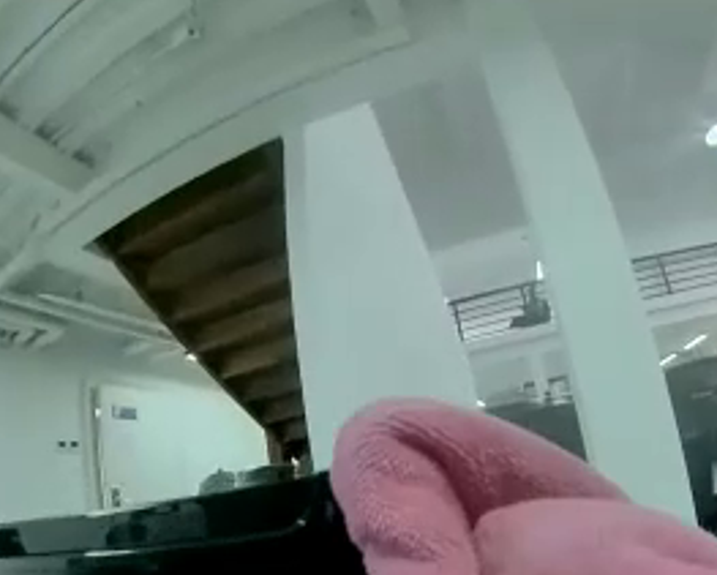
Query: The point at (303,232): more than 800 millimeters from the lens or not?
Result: Yes.
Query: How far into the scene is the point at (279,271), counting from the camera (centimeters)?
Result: 251 centimeters.
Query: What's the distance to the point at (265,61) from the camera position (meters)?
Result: 1.73 meters.
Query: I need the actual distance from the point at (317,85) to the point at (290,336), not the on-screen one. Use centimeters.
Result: 164 centimeters.
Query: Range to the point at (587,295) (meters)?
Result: 0.92 meters.
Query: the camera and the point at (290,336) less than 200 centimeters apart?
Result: No.
